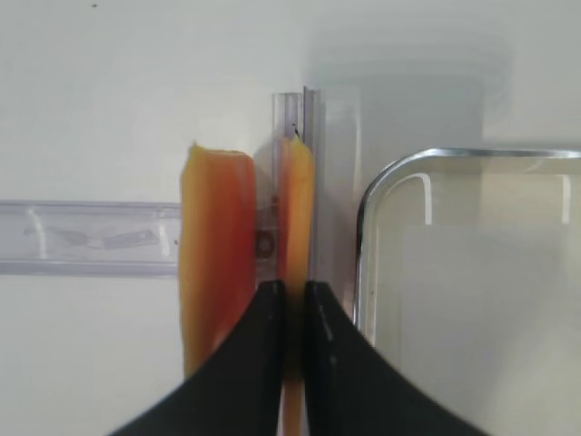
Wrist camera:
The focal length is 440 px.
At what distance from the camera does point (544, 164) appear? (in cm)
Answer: In camera coordinates, point (544, 164) has a depth of 18.5 cm.
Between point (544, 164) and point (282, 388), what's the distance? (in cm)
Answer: The distance separating point (544, 164) and point (282, 388) is roughly 14.4 cm.
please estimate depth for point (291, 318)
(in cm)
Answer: From where the picture was taken, point (291, 318) is about 11.0 cm away.
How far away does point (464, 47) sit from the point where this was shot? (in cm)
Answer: From the viewpoint of this photo, point (464, 47) is 18.7 cm away.
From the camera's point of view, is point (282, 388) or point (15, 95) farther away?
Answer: Checking point (15, 95) against point (282, 388), the farther from the camera turns out to be point (15, 95).
